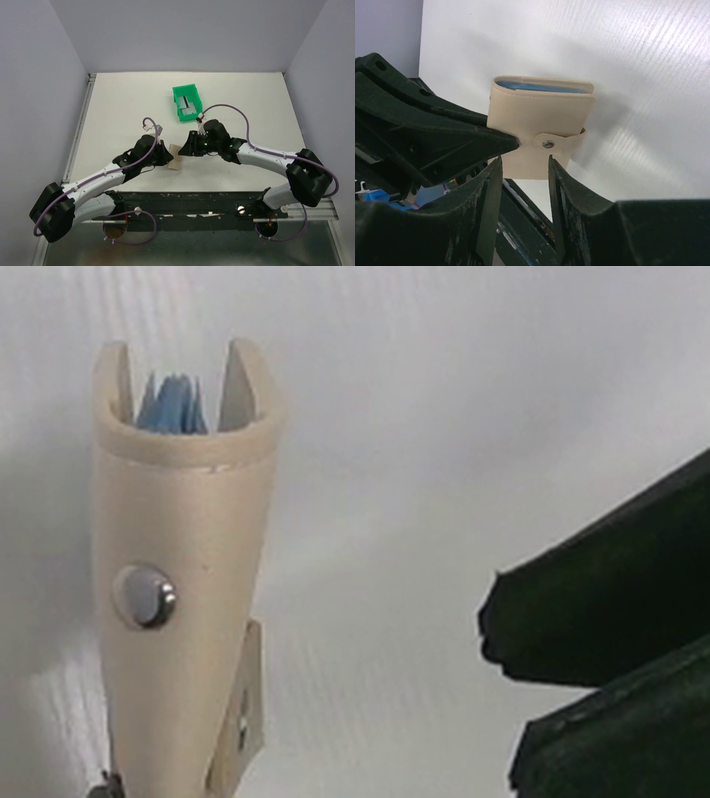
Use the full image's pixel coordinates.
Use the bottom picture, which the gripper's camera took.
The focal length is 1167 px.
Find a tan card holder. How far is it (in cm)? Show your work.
Position in the image: (179, 555)
Endpoints: (96, 608), (250, 608)
Size in pixels = 250 − 96 = 154 px
True size ≈ 1.5 cm
Depth = focal length × true size ÷ size in pixels = 1167 × 1.5 ÷ 154 = 11.4 cm
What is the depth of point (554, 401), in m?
0.291
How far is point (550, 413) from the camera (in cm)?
29.1
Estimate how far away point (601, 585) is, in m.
0.155
